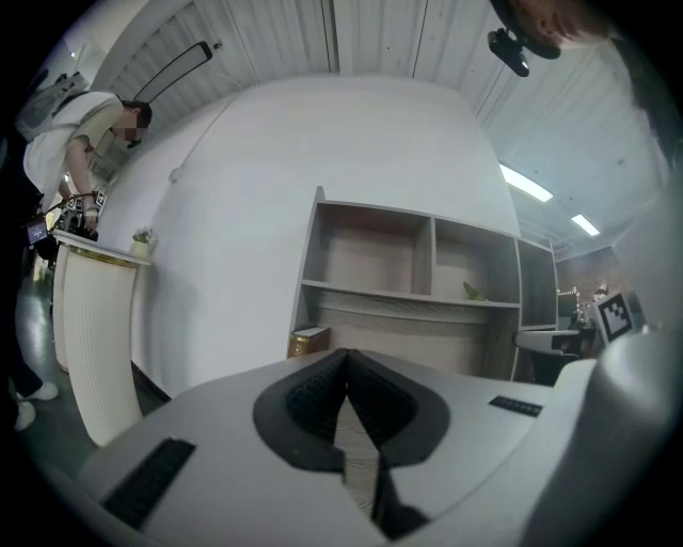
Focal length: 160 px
Is point (310, 143) or point (437, 298) the nearer one? Answer in a sentence.

Measured from the camera, the closer of point (310, 143) and point (437, 298) is point (437, 298).

I wonder if point (375, 175) is further away from the camera than point (242, 347).

Yes

Measure the straight-line distance from point (403, 308) to point (352, 198). Answer in a sentence.

The 3D distance between point (403, 308) and point (352, 198) comes to 41.3 cm.

Find the distance between point (352, 198) and the camera. Answer in a sentence.

Seen from the camera, point (352, 198) lies at a depth of 55.1 cm.

